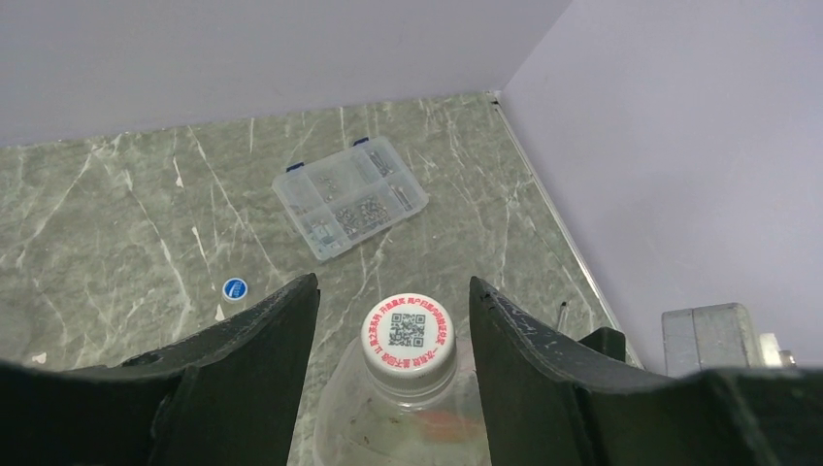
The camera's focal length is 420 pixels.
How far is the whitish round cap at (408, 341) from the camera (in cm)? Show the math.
Physical span ≈ 3.3 cm
Edges: (398, 295), (423, 400)
Span in the image = √((423 - 398)² + (400 - 295)²) = 108 px
Distance = focal length × physical span / span in the image = 420 × 3.3 / 108 = 12.8 cm
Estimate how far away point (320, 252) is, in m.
0.591
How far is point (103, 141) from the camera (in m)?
0.556
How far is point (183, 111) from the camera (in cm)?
58.4
